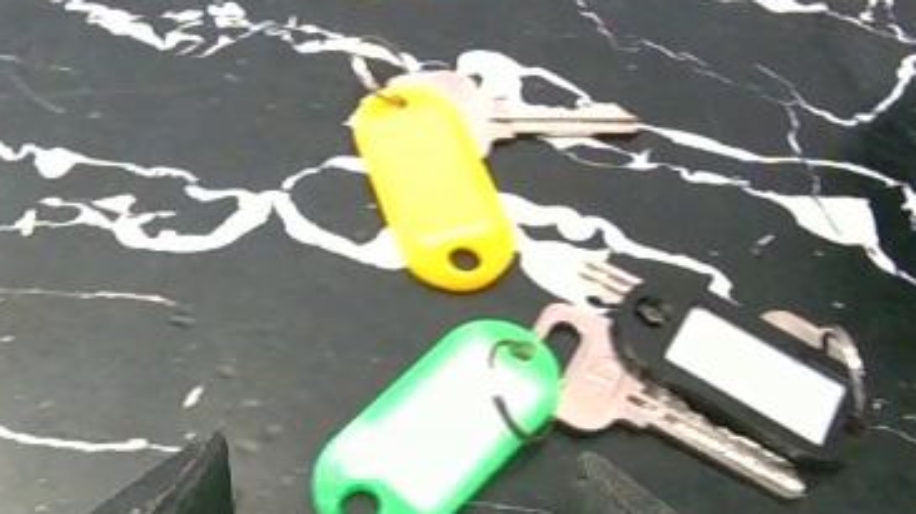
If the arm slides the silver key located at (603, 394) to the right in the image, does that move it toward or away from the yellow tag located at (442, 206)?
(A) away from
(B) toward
A
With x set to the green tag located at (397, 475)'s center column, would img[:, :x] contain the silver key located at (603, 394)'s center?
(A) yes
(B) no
B
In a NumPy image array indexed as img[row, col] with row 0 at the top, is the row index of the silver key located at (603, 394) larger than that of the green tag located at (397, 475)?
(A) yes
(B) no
B
